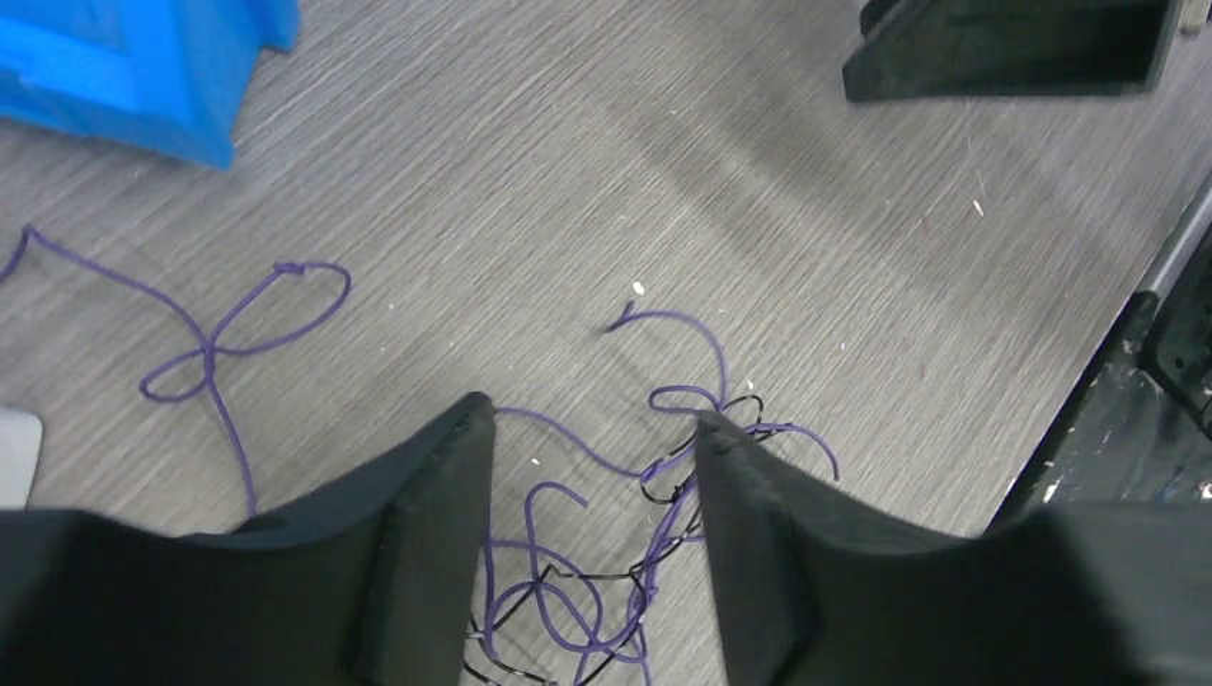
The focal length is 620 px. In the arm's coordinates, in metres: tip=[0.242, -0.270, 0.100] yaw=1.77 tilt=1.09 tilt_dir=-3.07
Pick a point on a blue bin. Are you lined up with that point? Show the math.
Blue bin: pixel (123, 70)
Where the gripper would land if it went straight down: (540, 438)
Error right in the image: about -0.124 m
Error up in the image: about 0.092 m
Image right, in the arm's axes = (cos(yaw), sin(yaw)) = (cos(1.77), sin(1.77)) = (-0.198, 0.980)
Image up, in the arm's axes = (-sin(yaw), cos(yaw)) = (-0.980, -0.198)
Move = error right * image right + error up * image up = -0.124 * (-0.198, 0.980) + 0.092 * (-0.980, -0.198) = (-0.066, -0.140) m
New position = tip + move = (0.242, -0.270) + (-0.066, -0.140) = (0.176, -0.410) m
Distance to move = sqrt((-0.066)^2 + (-0.140)^2) = 0.155 m
Lined up (within 0.02 m)? 0.155 >= 0.02, so no
